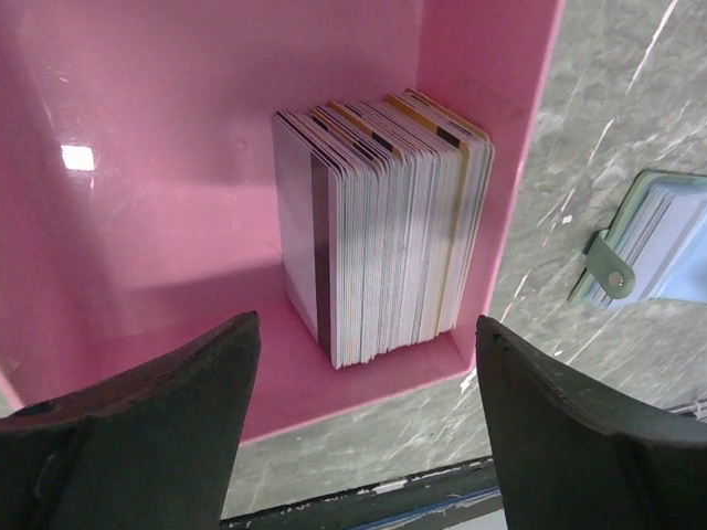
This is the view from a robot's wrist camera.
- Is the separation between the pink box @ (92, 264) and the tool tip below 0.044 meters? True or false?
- false
